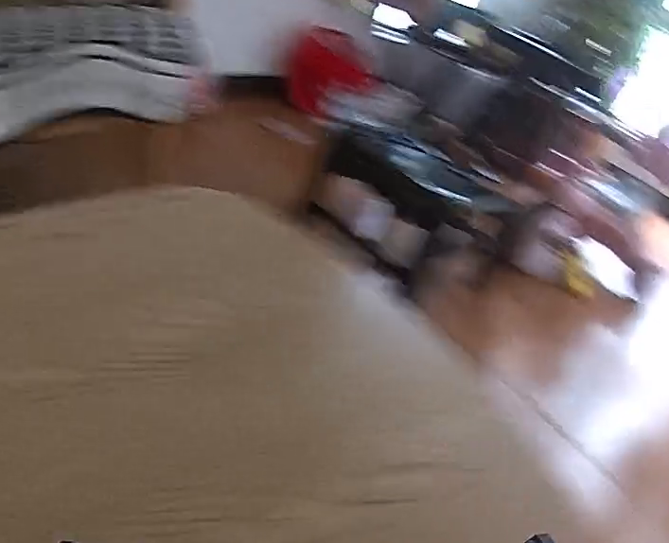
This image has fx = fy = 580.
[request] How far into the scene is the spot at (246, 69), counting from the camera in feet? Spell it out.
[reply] seven feet
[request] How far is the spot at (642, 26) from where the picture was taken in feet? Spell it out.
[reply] seven feet
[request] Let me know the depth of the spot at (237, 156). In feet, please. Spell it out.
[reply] six feet
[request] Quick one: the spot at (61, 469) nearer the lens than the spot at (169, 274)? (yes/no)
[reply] yes
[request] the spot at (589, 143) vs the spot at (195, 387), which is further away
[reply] the spot at (589, 143)
